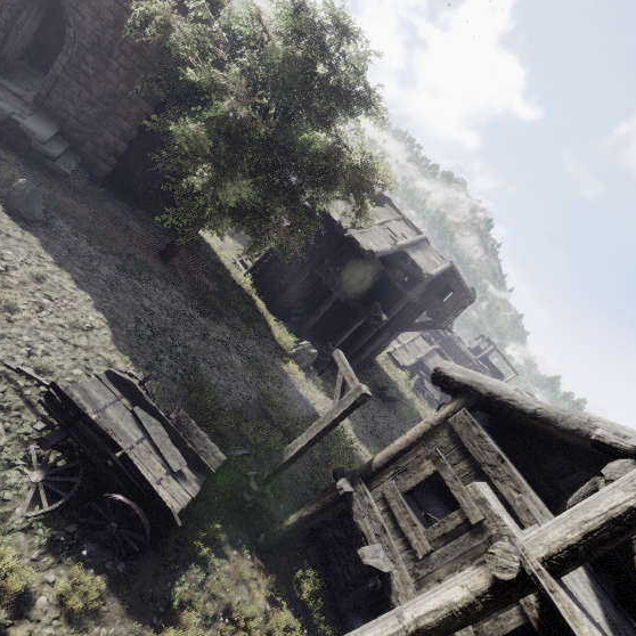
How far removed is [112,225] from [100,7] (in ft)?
25.8

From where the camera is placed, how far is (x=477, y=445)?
634cm

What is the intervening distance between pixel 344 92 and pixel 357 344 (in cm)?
1416

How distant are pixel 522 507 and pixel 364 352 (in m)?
20.1

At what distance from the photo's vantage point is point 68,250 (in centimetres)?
1155

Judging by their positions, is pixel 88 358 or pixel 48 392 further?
pixel 88 358

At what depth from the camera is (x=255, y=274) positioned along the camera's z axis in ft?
74.5

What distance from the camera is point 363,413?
21.6m

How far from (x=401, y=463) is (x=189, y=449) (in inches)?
172

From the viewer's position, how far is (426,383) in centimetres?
3719

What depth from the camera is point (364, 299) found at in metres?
25.0

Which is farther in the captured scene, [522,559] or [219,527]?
[219,527]

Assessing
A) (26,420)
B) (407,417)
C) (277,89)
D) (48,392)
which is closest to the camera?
(48,392)

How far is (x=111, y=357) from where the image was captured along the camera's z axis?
9231 millimetres

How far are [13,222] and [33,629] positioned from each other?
10.0m

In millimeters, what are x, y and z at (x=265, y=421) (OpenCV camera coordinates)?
(-1750, 3479, 12274)

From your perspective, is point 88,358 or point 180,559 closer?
point 180,559

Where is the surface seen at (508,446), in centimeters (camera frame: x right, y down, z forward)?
(430, 288, 792)

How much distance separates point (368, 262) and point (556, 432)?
50.5 ft

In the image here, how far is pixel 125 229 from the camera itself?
15.8m

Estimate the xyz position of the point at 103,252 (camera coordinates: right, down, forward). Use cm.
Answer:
(-737, -224, 1300)

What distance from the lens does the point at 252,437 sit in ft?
36.8

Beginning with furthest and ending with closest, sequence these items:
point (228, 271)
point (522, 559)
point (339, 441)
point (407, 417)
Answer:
point (407, 417) → point (228, 271) → point (339, 441) → point (522, 559)
